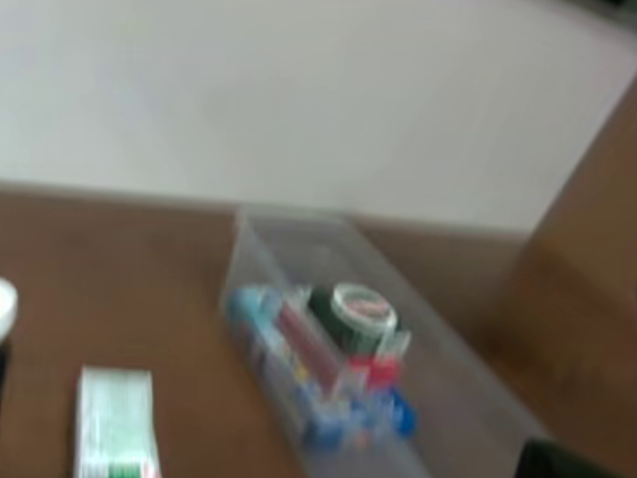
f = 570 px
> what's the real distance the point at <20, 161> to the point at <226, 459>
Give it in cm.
About 39.2 cm.
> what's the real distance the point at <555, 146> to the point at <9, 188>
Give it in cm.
About 85.4 cm.
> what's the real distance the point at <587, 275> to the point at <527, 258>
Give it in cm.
About 11.8 cm.
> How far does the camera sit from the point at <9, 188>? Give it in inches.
About 22.6 in.
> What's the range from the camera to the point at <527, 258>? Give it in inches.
About 39.4 in.
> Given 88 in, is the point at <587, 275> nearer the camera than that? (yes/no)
Yes.
